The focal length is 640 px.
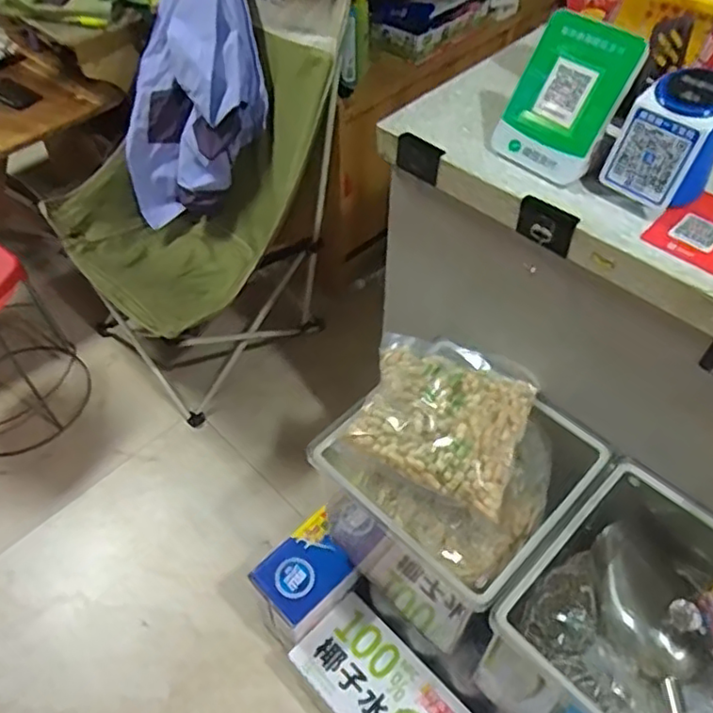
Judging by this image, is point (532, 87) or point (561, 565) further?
point (561, 565)

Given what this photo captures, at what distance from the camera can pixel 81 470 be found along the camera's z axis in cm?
166.6

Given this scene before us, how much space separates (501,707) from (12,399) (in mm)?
1379

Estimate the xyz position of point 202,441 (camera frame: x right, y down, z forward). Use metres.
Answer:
(-0.404, 0.222, 1.665)

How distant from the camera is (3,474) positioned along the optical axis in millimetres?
1627

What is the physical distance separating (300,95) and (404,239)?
1.857 ft

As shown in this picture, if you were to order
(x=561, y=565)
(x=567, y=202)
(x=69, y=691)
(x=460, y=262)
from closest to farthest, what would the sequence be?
(x=567, y=202) < (x=561, y=565) < (x=460, y=262) < (x=69, y=691)

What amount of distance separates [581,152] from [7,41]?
1.67 metres

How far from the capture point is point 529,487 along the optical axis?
89.1cm

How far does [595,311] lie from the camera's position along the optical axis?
939mm

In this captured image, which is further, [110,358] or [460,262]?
[110,358]

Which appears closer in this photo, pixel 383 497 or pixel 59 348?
pixel 383 497

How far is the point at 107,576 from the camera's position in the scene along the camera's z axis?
1448mm

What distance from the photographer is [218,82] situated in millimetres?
1430

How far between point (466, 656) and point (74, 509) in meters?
1.01

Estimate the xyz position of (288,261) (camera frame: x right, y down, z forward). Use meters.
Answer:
(-0.177, -0.247, 1.643)

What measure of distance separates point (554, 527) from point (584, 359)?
0.913ft

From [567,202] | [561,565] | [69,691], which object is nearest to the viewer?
[567,202]

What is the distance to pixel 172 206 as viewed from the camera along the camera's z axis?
1.68m

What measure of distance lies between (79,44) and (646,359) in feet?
4.72

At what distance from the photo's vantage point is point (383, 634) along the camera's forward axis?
3.810ft

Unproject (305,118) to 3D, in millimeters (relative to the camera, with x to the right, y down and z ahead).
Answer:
(-109, -507, 1342)

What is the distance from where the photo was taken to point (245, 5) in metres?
1.35
